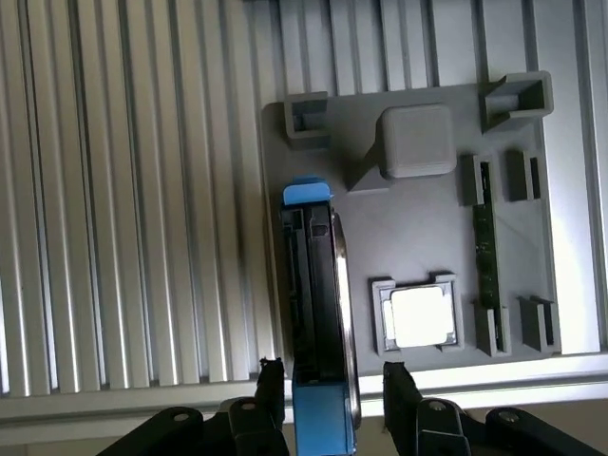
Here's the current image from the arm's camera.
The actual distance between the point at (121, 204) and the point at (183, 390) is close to 6.1 in.
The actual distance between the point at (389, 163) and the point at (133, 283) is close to 9.2 in.
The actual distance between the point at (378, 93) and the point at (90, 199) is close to 9.5 in.
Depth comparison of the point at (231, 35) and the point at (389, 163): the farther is the point at (231, 35).
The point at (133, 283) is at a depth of 11.6 in.
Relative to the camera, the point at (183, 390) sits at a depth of 11.6 in.
